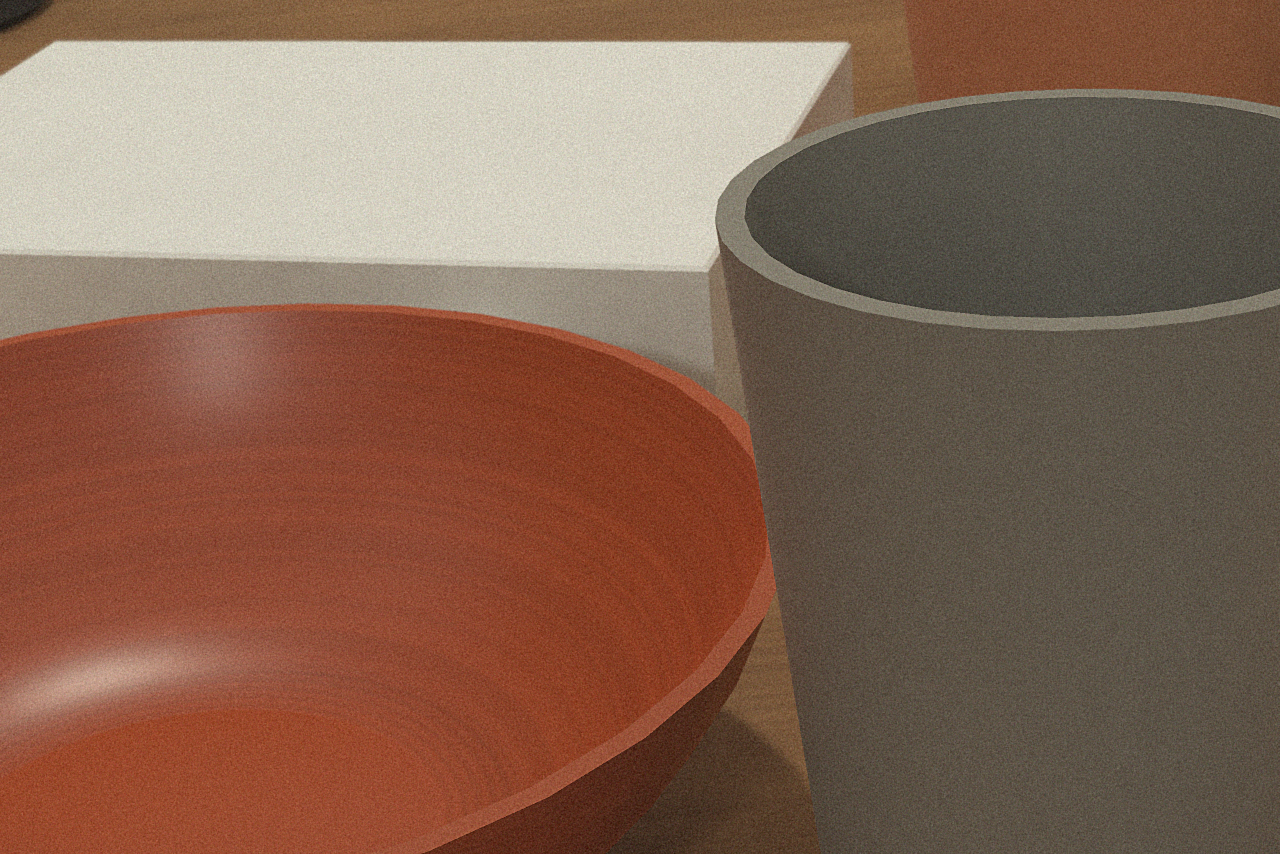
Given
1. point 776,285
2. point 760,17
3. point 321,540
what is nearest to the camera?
point 776,285

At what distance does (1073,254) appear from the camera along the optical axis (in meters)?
0.294

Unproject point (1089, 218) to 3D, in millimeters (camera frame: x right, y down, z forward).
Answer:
(51, -24, 292)

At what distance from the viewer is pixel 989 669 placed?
9.76 inches

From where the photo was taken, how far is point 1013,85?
0.439m

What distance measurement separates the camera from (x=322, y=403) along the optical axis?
415 millimetres

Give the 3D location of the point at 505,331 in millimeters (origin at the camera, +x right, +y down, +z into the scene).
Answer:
(-21, -15, 402)

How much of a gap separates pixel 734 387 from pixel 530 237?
0.150 ft

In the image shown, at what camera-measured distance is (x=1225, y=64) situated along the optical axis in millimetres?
434

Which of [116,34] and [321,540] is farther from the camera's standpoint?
[116,34]

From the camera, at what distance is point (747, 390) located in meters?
0.261

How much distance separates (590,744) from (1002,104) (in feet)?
0.382

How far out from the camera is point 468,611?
0.394 metres

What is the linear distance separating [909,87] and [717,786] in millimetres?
333

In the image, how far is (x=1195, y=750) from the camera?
0.251 meters

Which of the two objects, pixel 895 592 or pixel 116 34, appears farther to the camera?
pixel 116 34

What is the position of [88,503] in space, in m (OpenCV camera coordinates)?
(-0.088, 0.012, 0.412)

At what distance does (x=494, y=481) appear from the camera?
40.1 cm

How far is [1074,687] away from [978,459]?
0.026 meters

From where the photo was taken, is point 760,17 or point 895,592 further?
point 760,17

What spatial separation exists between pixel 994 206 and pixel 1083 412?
2.57 inches

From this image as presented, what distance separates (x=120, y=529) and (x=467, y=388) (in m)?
0.060

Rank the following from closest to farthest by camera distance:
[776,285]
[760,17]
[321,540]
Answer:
1. [776,285]
2. [321,540]
3. [760,17]
